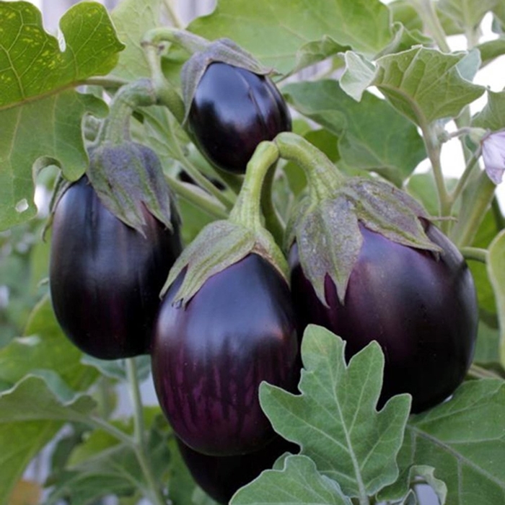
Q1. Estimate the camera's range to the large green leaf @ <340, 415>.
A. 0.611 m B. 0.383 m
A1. A. 0.611 m

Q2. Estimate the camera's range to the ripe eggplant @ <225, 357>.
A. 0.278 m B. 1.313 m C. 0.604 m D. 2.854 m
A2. C. 0.604 m

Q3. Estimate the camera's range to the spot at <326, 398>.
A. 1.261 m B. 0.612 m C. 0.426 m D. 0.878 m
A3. B. 0.612 m

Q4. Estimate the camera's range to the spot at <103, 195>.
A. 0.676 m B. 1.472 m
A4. A. 0.676 m

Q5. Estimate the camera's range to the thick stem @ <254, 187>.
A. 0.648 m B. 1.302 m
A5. A. 0.648 m

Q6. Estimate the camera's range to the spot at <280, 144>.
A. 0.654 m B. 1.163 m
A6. A. 0.654 m

